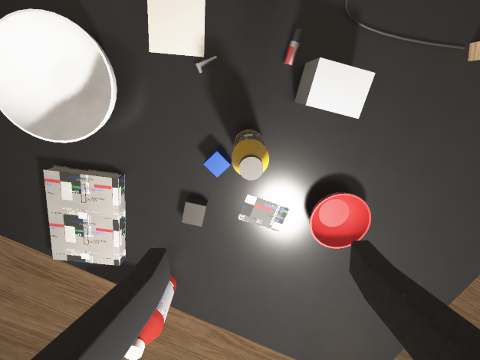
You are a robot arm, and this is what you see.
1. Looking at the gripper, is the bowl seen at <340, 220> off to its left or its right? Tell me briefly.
Should be right.
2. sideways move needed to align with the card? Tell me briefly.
About 0.7 in right.
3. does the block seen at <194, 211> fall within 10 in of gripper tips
No
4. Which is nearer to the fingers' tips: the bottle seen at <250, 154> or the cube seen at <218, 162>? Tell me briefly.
The answer is the bottle.
